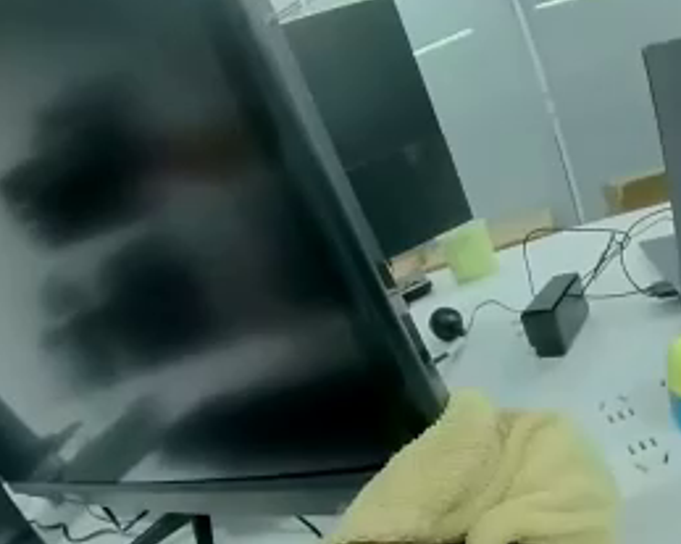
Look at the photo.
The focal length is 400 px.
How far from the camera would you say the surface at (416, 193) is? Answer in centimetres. 62.2 cm
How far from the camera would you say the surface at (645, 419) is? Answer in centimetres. 18.5 cm
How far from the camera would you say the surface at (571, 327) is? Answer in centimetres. 34.5 cm
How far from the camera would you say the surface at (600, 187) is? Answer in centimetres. 209.5 cm
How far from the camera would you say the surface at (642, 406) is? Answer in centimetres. 19.6 cm
